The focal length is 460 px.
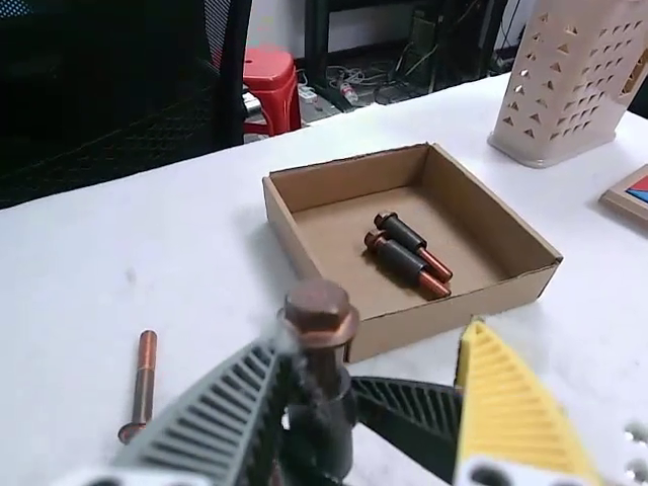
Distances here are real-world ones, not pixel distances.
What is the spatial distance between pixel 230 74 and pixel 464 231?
520 mm

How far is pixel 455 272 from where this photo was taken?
34.1 centimetres

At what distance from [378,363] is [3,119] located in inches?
24.62

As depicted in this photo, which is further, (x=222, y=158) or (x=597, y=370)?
(x=222, y=158)

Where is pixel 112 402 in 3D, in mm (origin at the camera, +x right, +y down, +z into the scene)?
(-120, 89, 258)

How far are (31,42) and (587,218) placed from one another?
26.34 inches

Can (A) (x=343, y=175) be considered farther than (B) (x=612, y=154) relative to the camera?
No

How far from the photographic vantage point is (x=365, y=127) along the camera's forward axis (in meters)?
0.521

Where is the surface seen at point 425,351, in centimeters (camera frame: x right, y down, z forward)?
(6.4, 6.9, 29.2)

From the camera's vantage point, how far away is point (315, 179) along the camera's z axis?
37.9 cm

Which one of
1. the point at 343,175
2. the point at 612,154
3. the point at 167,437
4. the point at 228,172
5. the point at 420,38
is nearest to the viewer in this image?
the point at 167,437

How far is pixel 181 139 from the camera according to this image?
0.776m

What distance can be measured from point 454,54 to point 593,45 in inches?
81.28

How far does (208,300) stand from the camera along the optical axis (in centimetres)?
31.8

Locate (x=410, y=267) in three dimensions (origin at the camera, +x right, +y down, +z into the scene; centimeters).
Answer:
(6.1, 1.8, 32.6)

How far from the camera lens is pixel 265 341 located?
113 millimetres

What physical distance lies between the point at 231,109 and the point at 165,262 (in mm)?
496

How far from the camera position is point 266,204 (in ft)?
1.232

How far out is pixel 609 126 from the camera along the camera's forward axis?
48.4cm

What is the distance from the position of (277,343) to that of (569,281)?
303 millimetres

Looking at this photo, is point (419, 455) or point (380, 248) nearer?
point (419, 455)

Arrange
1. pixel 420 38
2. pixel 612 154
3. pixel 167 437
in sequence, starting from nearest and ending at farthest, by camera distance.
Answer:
1. pixel 167 437
2. pixel 612 154
3. pixel 420 38

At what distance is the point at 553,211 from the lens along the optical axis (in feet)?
1.345
